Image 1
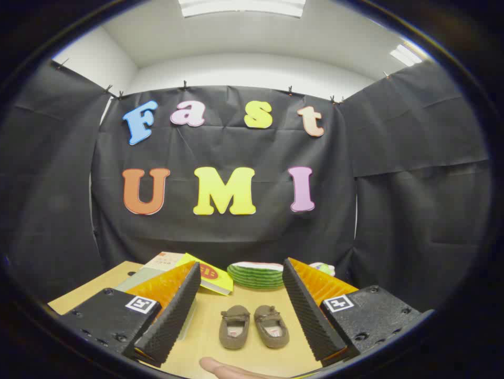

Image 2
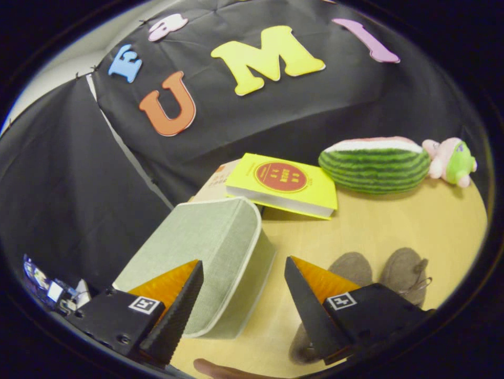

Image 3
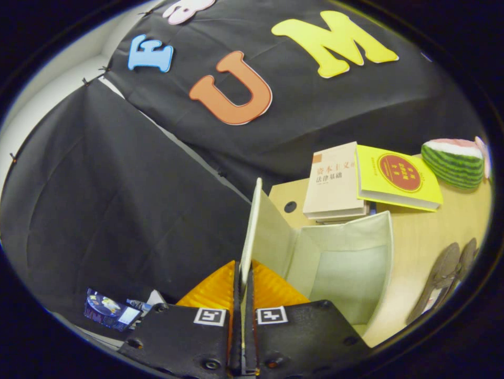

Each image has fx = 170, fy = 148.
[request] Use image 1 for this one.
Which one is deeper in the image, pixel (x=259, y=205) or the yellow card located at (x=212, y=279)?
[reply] Pixel (x=259, y=205).
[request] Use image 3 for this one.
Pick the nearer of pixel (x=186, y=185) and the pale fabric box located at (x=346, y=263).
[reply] The pale fabric box located at (x=346, y=263).
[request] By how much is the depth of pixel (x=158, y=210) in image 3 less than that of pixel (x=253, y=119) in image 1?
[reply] 262 millimetres.
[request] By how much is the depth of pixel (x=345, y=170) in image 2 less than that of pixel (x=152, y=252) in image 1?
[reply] 480 millimetres.
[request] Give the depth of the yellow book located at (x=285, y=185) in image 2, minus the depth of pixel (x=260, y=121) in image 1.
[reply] -645 millimetres.
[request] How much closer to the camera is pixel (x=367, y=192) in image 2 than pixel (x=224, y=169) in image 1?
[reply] 633 millimetres.
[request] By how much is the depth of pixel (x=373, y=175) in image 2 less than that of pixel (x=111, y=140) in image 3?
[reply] 322 millimetres.
